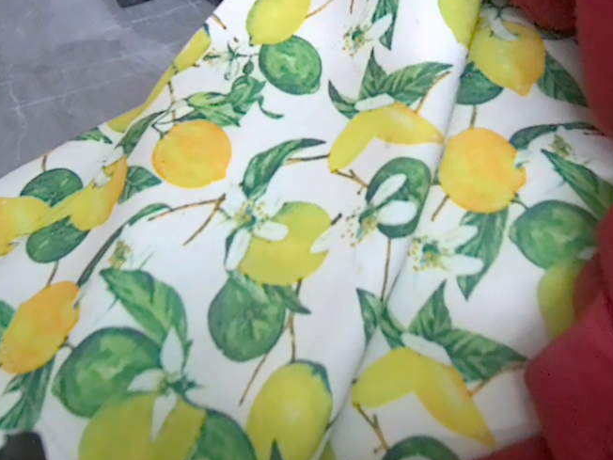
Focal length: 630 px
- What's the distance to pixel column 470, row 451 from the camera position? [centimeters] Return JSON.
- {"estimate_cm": 14.6}
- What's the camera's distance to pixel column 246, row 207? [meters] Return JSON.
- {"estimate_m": 0.169}
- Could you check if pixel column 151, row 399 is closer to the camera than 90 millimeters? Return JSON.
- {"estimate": false}
